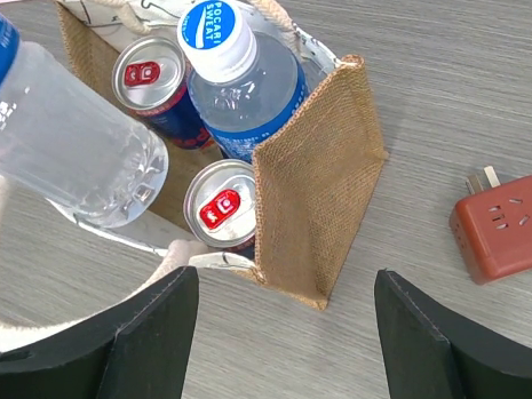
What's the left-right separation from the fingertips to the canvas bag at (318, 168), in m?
0.018 m right.
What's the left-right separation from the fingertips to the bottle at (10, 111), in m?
0.118 m left.
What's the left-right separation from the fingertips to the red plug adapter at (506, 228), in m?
0.138 m right.
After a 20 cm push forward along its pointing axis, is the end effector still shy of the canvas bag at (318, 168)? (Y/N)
N.
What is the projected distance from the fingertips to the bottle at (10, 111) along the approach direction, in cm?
7.7 cm.
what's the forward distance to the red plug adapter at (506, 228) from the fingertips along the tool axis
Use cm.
10.1 cm.
